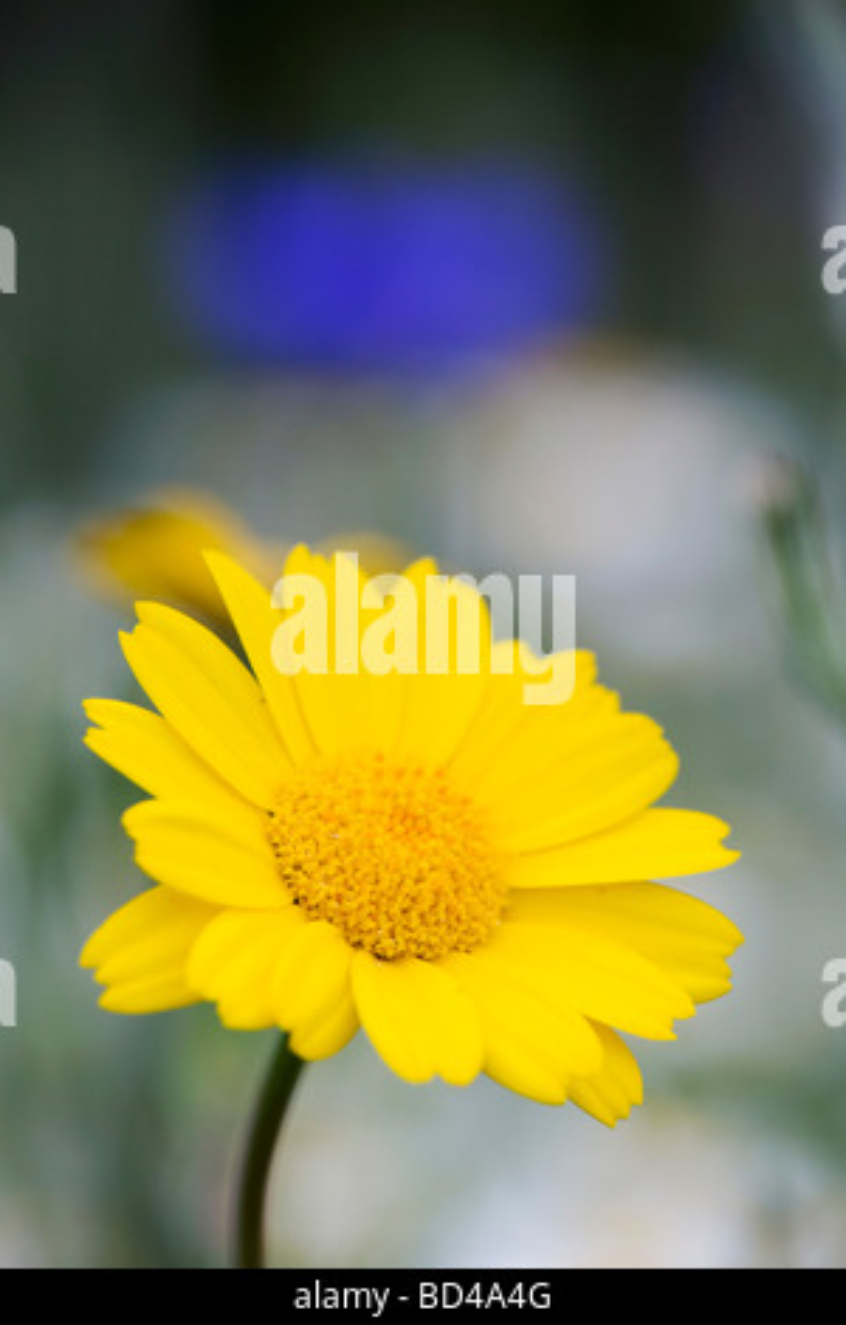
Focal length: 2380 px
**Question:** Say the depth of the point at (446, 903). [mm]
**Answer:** 152 mm, roughly.

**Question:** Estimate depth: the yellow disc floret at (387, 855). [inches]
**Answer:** 6.0 in, roughly.

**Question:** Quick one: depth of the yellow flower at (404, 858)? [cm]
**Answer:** Its depth is about 15.3 cm.

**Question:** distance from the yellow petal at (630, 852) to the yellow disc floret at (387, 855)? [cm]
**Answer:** 1.6 cm or so.

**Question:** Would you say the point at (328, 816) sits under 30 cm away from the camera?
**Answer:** yes

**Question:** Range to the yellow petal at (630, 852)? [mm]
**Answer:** The yellow petal at (630, 852) sits about 153 mm away.

